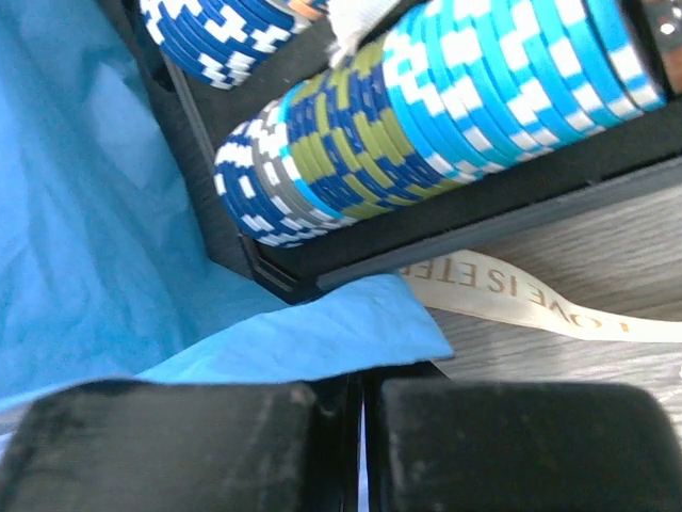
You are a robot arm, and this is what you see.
Along the viewing direction, how far away is the point at (582, 126)?
A) 83 millimetres B) 54 millimetres
A)
From this vantage point, how far off is the point at (481, 234)?
A) 56 millimetres B) 107 millimetres
B)
Give the range difference of the point at (600, 269) relative to the point at (672, 165).
A) 212 millimetres B) 112 millimetres C) 31 millimetres D) 59 millimetres
D)
Is it the point at (426, 170) or the point at (662, 460) that's farther from the camera?
A) the point at (426, 170) B) the point at (662, 460)
A)
